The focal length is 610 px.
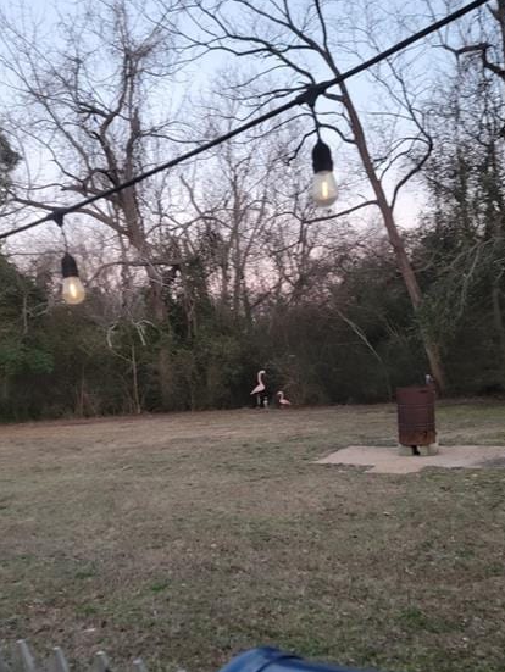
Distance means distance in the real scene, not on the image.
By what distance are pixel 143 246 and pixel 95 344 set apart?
3164 millimetres

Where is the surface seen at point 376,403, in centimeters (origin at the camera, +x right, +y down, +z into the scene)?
(305, 165, 1476)

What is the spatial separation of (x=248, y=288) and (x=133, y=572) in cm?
1413

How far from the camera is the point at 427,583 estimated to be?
3421 millimetres

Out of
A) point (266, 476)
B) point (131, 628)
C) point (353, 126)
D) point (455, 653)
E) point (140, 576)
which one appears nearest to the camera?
point (455, 653)

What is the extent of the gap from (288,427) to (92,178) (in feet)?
36.4

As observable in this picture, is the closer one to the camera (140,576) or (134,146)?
(140,576)

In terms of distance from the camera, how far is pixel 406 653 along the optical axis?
8.65ft

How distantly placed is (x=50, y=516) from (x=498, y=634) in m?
4.23

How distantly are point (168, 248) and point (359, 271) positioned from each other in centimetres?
563

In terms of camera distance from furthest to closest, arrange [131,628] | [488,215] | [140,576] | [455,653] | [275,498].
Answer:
1. [488,215]
2. [275,498]
3. [140,576]
4. [131,628]
5. [455,653]

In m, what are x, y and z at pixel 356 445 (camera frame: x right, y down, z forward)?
(1.46, 1.54, 8.37)

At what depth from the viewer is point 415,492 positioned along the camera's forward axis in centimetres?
548

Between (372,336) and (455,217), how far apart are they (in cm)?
351

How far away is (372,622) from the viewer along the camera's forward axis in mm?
2975

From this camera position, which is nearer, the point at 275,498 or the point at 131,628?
the point at 131,628

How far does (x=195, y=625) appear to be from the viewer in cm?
310

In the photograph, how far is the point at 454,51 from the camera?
45.5 feet

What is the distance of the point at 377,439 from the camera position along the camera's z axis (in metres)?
8.79

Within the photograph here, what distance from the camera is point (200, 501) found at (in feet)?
18.9

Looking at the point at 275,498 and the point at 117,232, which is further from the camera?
the point at 117,232

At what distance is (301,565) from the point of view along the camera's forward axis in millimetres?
3855

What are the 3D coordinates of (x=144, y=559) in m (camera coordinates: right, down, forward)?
(-0.76, 1.57, 4.22)
